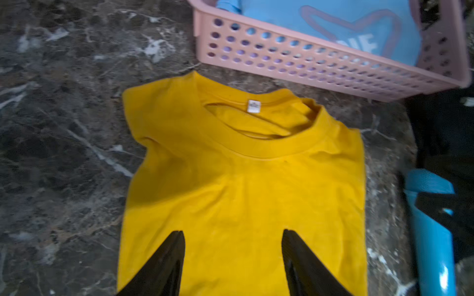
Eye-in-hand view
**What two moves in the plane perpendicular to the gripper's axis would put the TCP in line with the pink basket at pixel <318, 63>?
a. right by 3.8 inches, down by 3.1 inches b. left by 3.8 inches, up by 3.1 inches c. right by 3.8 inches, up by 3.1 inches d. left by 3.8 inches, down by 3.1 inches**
c

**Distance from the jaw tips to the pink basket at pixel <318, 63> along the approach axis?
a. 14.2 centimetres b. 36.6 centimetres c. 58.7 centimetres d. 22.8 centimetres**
a

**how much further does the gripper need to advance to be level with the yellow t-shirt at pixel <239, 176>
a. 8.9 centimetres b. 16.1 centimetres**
a

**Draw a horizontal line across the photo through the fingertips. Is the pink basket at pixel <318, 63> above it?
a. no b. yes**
b

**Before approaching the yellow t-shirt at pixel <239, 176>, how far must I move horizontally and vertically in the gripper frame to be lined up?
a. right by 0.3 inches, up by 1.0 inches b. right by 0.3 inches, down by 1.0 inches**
b

